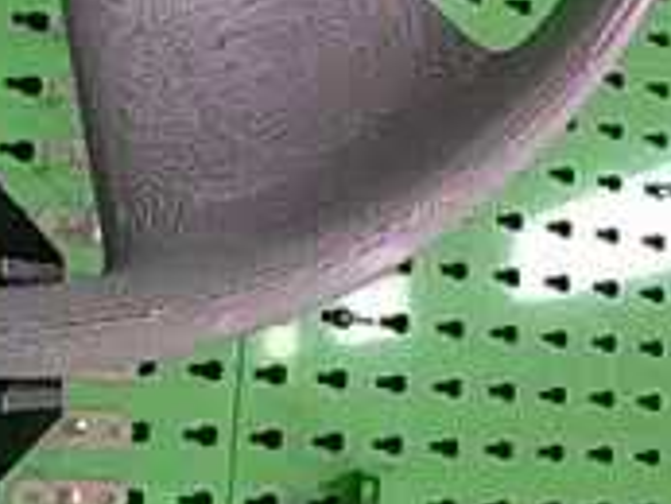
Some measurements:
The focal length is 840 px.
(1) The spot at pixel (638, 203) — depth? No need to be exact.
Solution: Close to 30in.
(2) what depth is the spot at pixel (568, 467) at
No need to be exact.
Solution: Somewhere near 28in.
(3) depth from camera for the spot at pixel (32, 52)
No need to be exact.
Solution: Looks like 26in.
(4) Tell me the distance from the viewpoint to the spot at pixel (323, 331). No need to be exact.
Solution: 26in or so.
